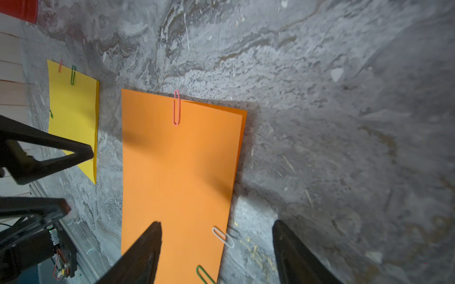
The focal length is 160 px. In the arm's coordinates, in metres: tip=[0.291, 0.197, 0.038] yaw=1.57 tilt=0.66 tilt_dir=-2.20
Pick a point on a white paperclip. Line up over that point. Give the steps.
White paperclip: pixel (222, 237)
Where the gripper would land: (238, 210)
Gap right in the image ≈ -0.014 m
Gap up in the image ≈ -0.024 m
Image right, in the arm's axes = (cos(yaw), sin(yaw)) = (cos(1.57), sin(1.57)) = (0.001, 1.000)
Image up, in the arm's axes = (-sin(yaw), cos(yaw)) = (-1.000, 0.001)
Move = gap right × image right + gap up × image up = -0.014 × (0.001, 1.000) + (-0.024) × (-1.000, 0.001) = (0.024, -0.014) m
New position = tip + move = (0.291, 0.197) + (0.024, -0.014) = (0.315, 0.183) m
Length of the move = √(0.024² + (-0.014)²) = 0.028 m
Lined up to begin with (within 0.02 m)? 0.028 ≥ 0.02, so no
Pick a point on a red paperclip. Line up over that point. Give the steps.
Red paperclip: pixel (176, 107)
Where the gripper would land: (238, 210)
Gap right in the image ≈ -0.058 m
Gap up in the image ≈ 0.073 m
Image right, in the arm's axes = (cos(yaw), sin(yaw)) = (cos(1.57), sin(1.57)) = (0.001, 1.000)
Image up, in the arm's axes = (-sin(yaw), cos(yaw)) = (-1.000, 0.001)
Move = gap right × image right + gap up × image up = -0.058 × (0.001, 1.000) + 0.073 × (-1.000, 0.001) = (-0.073, -0.058) m
New position = tip + move = (0.291, 0.197) + (-0.073, -0.058) = (0.218, 0.139) m
Length of the move = √((-0.073)² + (-0.058)²) = 0.093 m
Lined up to begin with (within 0.02 m)? 0.093 ≥ 0.02, so no
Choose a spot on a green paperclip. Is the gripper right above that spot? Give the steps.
Green paperclip: pixel (73, 75)
Where the gripper would land: (238, 210)
Gap right in the image ≈ -0.286 m
Gap up in the image ≈ 0.131 m
Image right, in the arm's axes = (cos(yaw), sin(yaw)) = (cos(1.57), sin(1.57)) = (0.001, 1.000)
Image up, in the arm's axes = (-sin(yaw), cos(yaw)) = (-1.000, 0.001)
Move = gap right × image right + gap up × image up = -0.286 × (0.001, 1.000) + 0.131 × (-1.000, 0.001) = (-0.131, -0.286) m
New position = tip + move = (0.291, 0.197) + (-0.131, -0.286) = (0.160, -0.089) m
Length of the move = √((-0.131)² + (-0.286)²) = 0.315 m
Lined up (within 0.02 m)? 0.315 ≥ 0.02, so no
